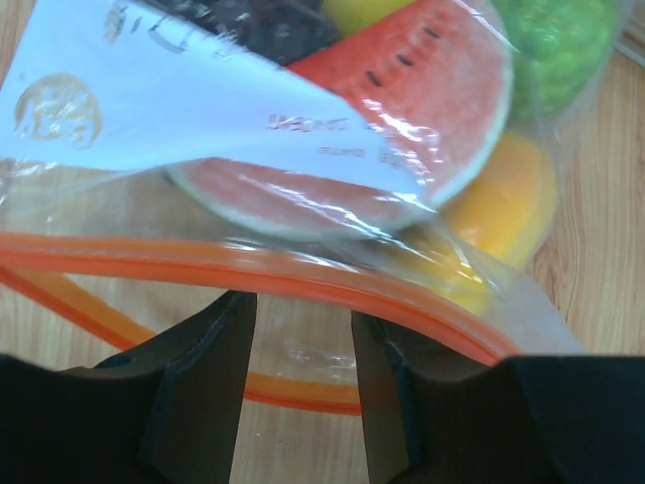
When shrinking the frame from the right edge only, which survives the crop longest, the white label seen at <117, 86> or the green ball seen at <560, 39>? Answer: the white label
If a torch held at the camera lights two identical objects, which ends up lit more weakly, the green ball seen at <560, 39> or the white label seen at <117, 86>? Answer: the green ball
Name the side of the green ball seen at <560, 39> where the white label seen at <117, 86> is, left or right. Answer: left
With equal real widths, which would appear narrower in the image: the green ball seen at <560, 39> or the white label seen at <117, 86>? Answer: the green ball
If a spotlight crossed the photo starting at the left edge, would it light the watermelon slice seen at <426, 73> before or after lighting the centre? Answer: after
